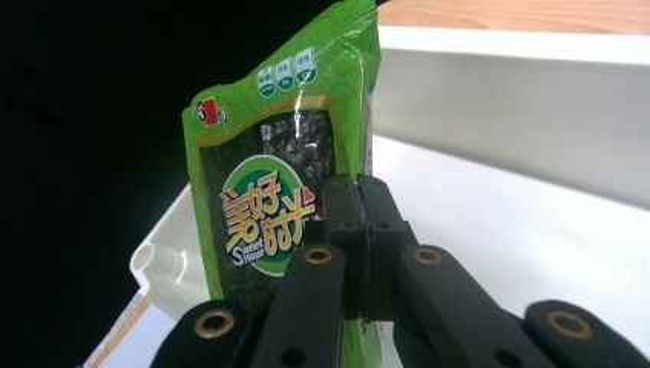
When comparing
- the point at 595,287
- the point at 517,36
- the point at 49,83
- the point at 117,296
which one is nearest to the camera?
the point at 595,287

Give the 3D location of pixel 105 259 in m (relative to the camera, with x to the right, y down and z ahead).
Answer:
(-0.565, 0.194, 0.854)

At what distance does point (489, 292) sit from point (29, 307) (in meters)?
0.987

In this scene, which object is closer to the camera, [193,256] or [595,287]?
[595,287]

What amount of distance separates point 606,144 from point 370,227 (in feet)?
0.459

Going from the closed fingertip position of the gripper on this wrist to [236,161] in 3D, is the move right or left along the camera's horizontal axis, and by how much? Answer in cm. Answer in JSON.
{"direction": "left", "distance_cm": 4.7}

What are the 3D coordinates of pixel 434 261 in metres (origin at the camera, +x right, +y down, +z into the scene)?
(0.024, 0.016, 0.071)

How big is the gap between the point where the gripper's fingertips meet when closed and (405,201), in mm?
120

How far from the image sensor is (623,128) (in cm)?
14.1

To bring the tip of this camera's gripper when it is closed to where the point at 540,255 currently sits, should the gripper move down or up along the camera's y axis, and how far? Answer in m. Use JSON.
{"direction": "down", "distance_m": 0.028}

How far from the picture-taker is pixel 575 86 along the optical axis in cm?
14.0

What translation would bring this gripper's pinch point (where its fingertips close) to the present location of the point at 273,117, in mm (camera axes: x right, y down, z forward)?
(-29, -35, 20)

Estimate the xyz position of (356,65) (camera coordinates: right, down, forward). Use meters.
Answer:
(0.011, -0.041, 0.114)

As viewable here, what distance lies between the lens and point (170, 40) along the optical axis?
824 millimetres

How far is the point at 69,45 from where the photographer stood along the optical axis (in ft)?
2.319

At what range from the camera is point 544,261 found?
16.9 cm

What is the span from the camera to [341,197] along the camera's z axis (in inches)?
3.78

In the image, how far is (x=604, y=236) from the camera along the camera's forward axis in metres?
0.163

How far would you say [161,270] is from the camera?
20.0 centimetres

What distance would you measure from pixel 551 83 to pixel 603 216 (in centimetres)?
7.7

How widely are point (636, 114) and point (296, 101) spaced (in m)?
0.137

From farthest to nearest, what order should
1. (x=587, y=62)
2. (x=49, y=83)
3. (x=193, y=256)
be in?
(x=49, y=83)
(x=193, y=256)
(x=587, y=62)

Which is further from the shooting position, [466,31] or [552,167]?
[466,31]

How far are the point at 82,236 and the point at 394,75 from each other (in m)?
0.901

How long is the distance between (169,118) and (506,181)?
0.876 metres

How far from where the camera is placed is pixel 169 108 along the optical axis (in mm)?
874
